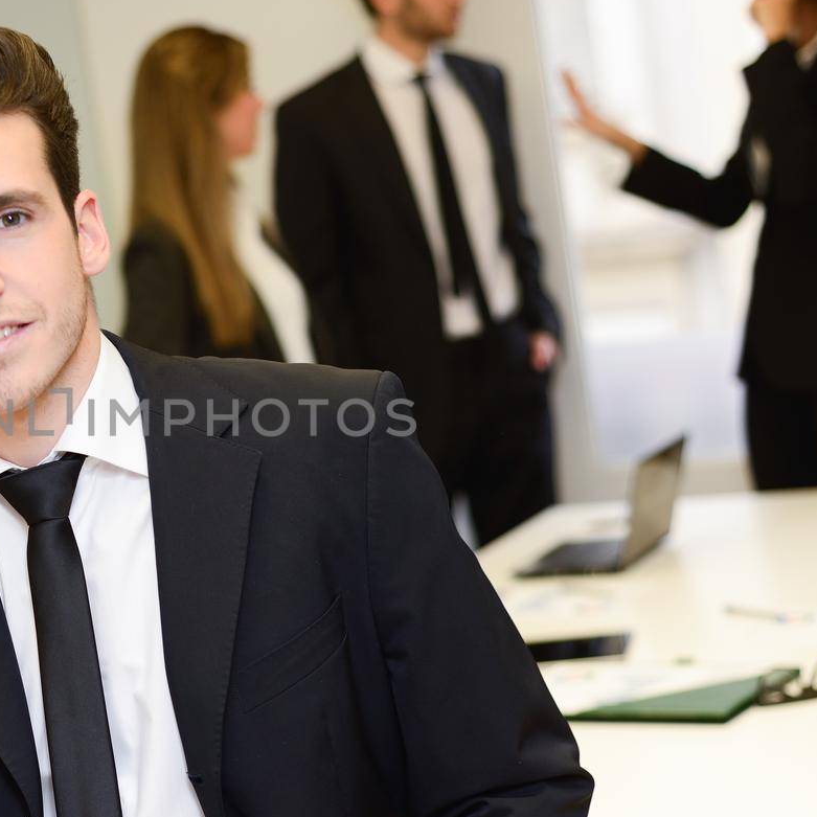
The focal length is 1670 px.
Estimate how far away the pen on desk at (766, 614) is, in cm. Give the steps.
Edge pixels: (723, 607), (810, 620)
Physical size ≈ 12.1 cm
Size in the image = √((810 - 723)² + (620 - 607)²) = 88 px
Distance = focal length · physical size / size in the image = 1670 · 12.1 / 88 = 229.6 cm
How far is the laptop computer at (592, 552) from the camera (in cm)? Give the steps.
Edge pixels: (528, 578), (684, 435)
Physical size ≈ 35.3 cm
Size in the image = √((684 - 528)² + (578 - 435)²) = 212 px
Distance = focal length · physical size / size in the image = 1670 · 35.3 / 212 = 278.1 cm
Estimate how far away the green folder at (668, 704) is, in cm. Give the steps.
Edge pixels: (569, 720), (799, 675)
Physical size ≈ 27.9 cm
Size in the image = √((799 - 569)² + (720 - 675)²) = 234 px
Distance = focal length · physical size / size in the image = 1670 · 27.9 / 234 = 199.1 cm
